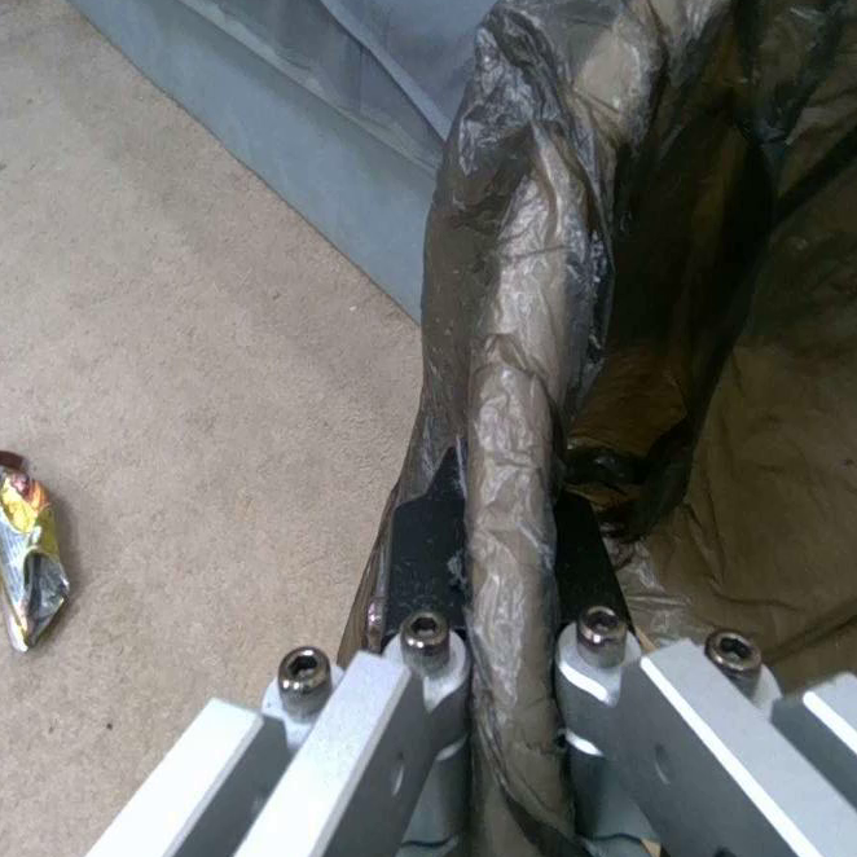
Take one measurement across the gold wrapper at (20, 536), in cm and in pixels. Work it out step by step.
Physical span ≈ 18.2 cm
Endpoints: (3, 452), (41, 631)
Span in the image = sqrt((41 - 3)^2 + (631 - 452)^2) = 183 px
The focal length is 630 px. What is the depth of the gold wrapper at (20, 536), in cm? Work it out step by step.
Depth = focal length * physical span / span in the image = 630 * 18.2 / 183 = 62.7 cm
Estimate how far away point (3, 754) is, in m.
0.506
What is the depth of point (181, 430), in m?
0.674
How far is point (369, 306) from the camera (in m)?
0.759
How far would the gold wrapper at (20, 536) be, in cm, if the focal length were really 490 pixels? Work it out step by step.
Depth = focal length * physical span / span in the image = 490 * 18.2 / 183 = 48.7 cm
